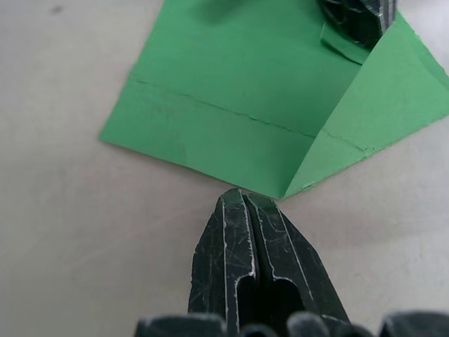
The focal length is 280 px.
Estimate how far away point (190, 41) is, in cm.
13.4
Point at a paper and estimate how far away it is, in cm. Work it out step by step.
Pixel: (234, 87)
Endpoints: (133, 68), (426, 124)
Apparent size = sqrt((426 - 133)**2 + (124 - 68)**2) = 298 px
True size ~ 13.9 cm
Depth = focal length * true size / apparent size = 280 * 13.9 / 298 = 13.1 cm
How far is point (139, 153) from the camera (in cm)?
12.0
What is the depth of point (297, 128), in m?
0.119
